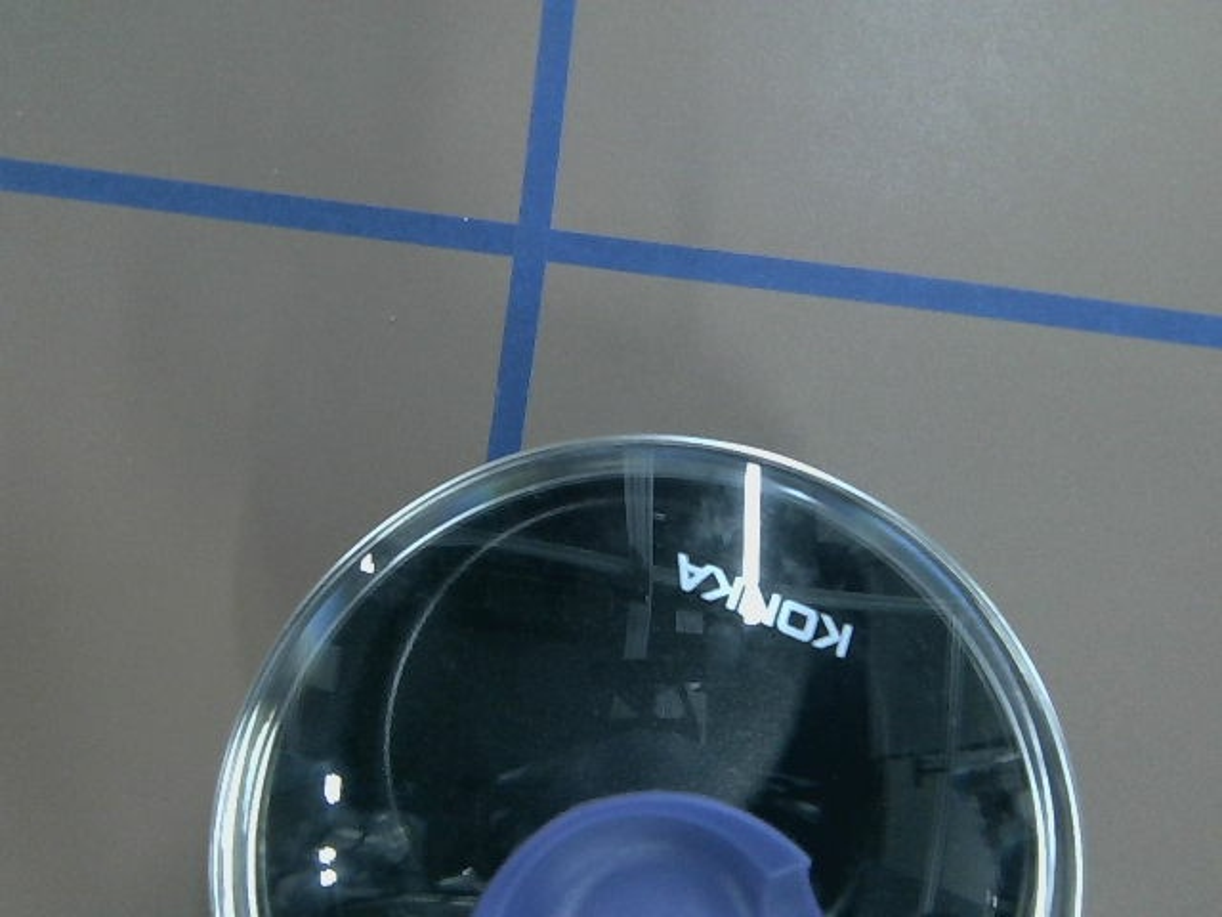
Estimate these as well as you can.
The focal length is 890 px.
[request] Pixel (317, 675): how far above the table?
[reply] 5.3 centimetres
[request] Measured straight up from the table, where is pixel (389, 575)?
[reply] 5.3 centimetres
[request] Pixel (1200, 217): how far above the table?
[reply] 0.0 centimetres
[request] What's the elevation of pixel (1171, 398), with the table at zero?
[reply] 0.0 centimetres
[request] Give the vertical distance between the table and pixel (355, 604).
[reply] 5.4 centimetres
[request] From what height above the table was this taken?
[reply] 27.2 centimetres
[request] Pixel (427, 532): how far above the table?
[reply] 5.4 centimetres
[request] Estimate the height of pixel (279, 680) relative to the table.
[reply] 5.8 centimetres
